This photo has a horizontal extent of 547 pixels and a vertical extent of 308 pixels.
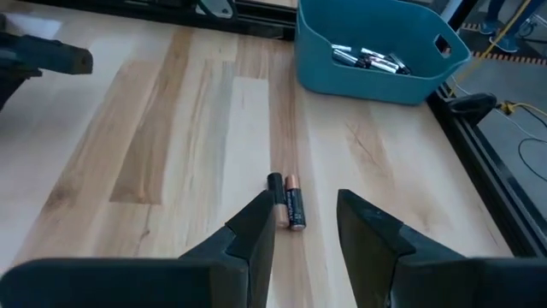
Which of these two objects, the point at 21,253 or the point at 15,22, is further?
the point at 15,22

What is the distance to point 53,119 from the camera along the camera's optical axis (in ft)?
0.84

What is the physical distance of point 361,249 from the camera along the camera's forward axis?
8.0cm

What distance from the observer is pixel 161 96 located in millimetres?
301

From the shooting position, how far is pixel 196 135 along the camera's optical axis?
27.5cm

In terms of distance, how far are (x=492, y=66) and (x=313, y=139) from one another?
2990 mm

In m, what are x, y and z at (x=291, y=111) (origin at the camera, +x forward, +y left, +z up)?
(0.322, -0.015, 0.051)

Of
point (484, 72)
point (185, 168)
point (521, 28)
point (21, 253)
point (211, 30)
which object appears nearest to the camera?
point (21, 253)

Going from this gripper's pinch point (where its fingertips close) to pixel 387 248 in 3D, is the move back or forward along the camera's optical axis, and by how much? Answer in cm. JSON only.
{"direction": "back", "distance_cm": 4.5}

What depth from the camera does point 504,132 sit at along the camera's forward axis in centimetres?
186.4

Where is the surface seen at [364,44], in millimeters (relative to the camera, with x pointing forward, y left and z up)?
(424, -133, 170)

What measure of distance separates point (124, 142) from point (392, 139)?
0.938ft

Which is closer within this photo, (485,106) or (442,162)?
(442,162)

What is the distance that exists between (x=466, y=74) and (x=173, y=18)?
8.589ft

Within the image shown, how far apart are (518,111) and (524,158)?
56.8 centimetres

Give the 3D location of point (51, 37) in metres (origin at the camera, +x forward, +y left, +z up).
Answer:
(0.331, 0.274, 0.143)

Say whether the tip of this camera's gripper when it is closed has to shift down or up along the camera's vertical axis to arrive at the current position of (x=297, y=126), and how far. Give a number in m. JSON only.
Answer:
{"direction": "up", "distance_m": 0.051}

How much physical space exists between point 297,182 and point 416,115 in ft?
0.69

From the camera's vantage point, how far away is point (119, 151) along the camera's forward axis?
0.25 m

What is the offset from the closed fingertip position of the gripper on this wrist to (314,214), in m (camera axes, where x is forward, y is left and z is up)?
(0.134, -0.021, -0.033)

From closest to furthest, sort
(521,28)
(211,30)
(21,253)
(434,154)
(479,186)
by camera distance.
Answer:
(21,253)
(479,186)
(434,154)
(211,30)
(521,28)

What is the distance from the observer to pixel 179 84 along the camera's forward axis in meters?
0.32

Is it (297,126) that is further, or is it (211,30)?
(211,30)

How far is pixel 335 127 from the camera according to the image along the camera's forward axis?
1.045ft

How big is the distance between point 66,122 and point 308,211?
0.24m

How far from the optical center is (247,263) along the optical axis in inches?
2.39

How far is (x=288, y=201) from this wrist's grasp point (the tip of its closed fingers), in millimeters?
126
